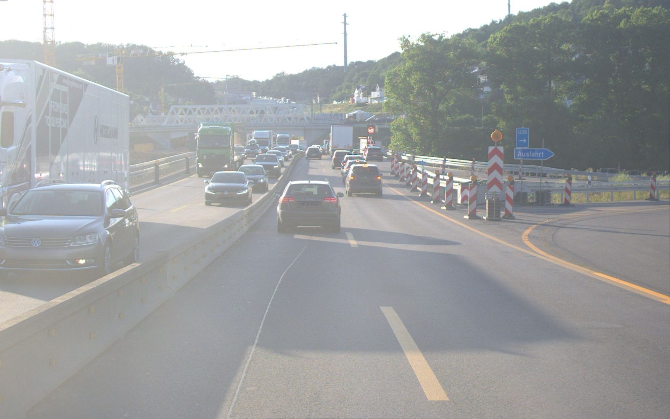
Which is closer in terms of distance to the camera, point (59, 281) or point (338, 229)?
point (59, 281)

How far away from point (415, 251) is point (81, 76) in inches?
380

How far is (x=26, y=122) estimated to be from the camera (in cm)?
2470

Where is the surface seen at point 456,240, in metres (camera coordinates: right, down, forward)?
(3.13, 0.88, 30.29)

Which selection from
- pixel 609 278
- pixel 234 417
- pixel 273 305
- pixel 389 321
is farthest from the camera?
pixel 609 278

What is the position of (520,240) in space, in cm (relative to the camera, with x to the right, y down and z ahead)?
(472, 89, 3012)

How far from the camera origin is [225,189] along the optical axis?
50.8m

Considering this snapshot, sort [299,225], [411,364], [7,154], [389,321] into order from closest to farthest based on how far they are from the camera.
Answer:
[411,364]
[389,321]
[7,154]
[299,225]

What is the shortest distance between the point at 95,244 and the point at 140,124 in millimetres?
21069

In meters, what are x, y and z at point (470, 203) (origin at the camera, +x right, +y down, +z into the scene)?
(5.72, -0.09, 49.76)

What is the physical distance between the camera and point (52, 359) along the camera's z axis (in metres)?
8.47

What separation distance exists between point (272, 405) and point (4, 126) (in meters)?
17.7

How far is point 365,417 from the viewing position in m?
7.92

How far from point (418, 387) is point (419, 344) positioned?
2549mm

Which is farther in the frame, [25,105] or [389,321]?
[25,105]

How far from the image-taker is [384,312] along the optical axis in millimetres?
14222

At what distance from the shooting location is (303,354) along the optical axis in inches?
425

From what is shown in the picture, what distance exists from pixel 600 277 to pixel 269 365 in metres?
10.7

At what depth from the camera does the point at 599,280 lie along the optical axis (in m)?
18.9

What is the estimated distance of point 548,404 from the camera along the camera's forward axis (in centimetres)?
835

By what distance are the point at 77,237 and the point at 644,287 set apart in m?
8.55

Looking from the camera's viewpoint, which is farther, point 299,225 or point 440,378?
point 299,225

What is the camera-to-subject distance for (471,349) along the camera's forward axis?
11194 mm
